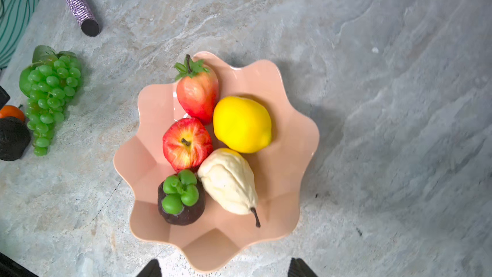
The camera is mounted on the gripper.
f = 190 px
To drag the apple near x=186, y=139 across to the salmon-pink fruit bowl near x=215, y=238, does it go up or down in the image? Down.
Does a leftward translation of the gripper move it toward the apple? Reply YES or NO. YES.
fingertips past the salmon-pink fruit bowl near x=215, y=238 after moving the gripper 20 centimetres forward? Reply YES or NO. YES.
